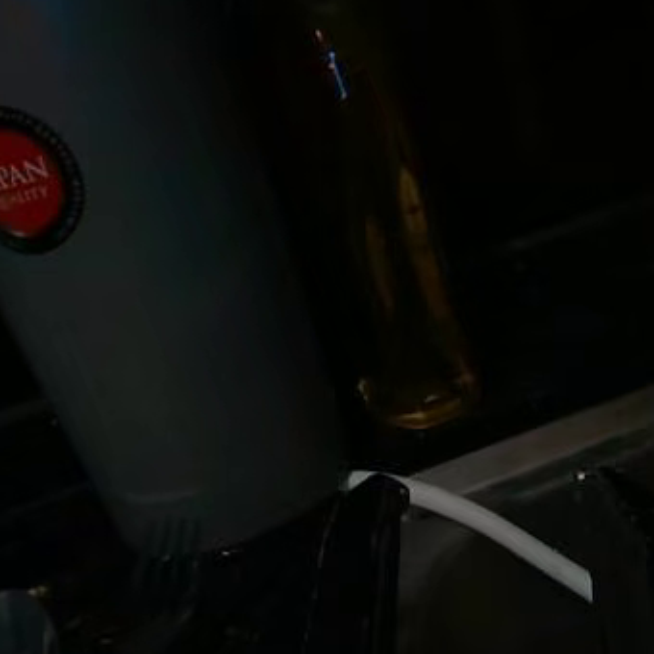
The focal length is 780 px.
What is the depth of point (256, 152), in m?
0.30
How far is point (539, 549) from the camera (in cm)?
33.9
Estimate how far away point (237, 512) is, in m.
0.31
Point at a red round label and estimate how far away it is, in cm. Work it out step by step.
Position in the image: (14, 176)
Edge pixels: (14, 127), (14, 235)
Apparent size = 235 - 127 = 108 px
Real size: about 3.5 cm
Distance from the camera = focal length * real size / apparent size = 780 * 3.5 / 108 = 25.3 cm
